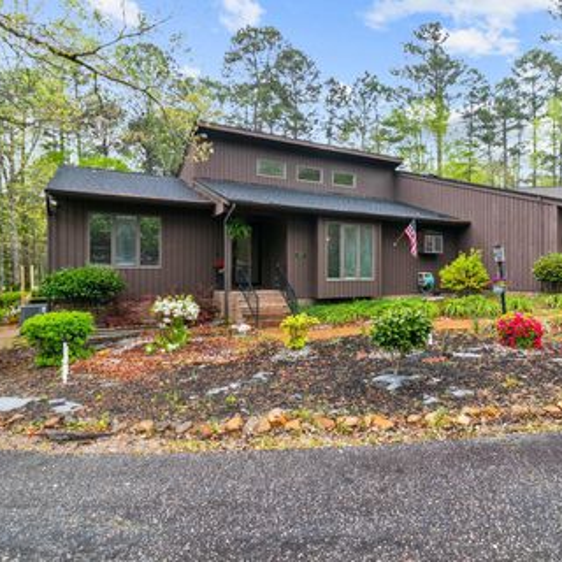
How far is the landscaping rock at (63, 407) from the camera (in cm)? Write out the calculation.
Edges: (48, 403), (83, 407)
Actual size ≈ 37.6 cm
Size in the image = √((83 - 48)² + (407 - 403)²) = 35 px
Focal length ≈ 400 px
Distance from the camera = focal length · actual size / size in the image = 400 · 37.6 / 35 = 429.7 cm
